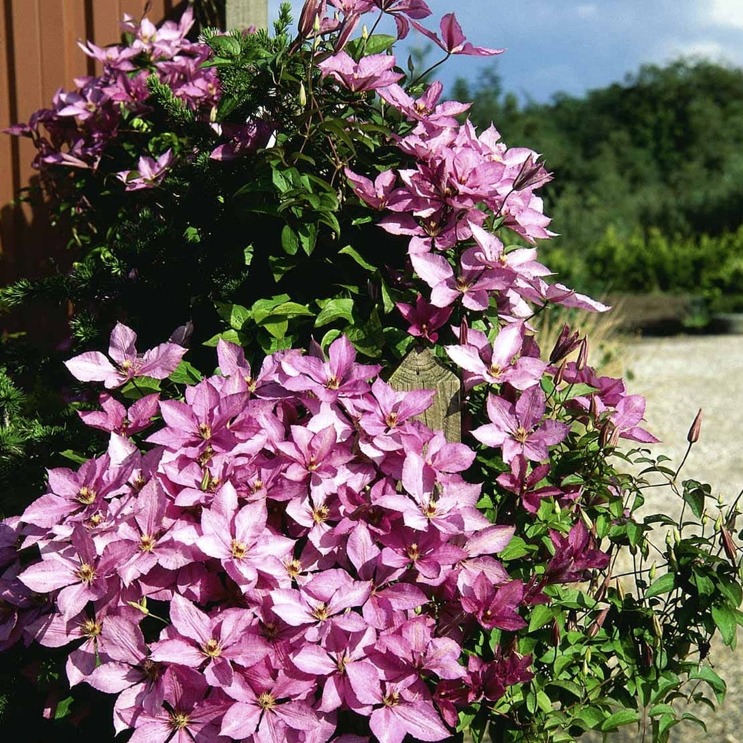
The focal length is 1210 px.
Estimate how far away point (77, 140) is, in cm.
204.1
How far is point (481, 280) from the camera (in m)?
1.291
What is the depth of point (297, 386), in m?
1.224
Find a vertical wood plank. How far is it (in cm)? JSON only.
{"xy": [437, 380], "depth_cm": 127.4}
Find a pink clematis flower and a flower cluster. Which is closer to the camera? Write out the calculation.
Pink clematis flower: pixel (125, 361), depth ≈ 131.3 cm
Flower cluster: pixel (123, 98), depth ≈ 190.8 cm
Comparison: 131.3 < 190.8
Closer to the camera: pink clematis flower
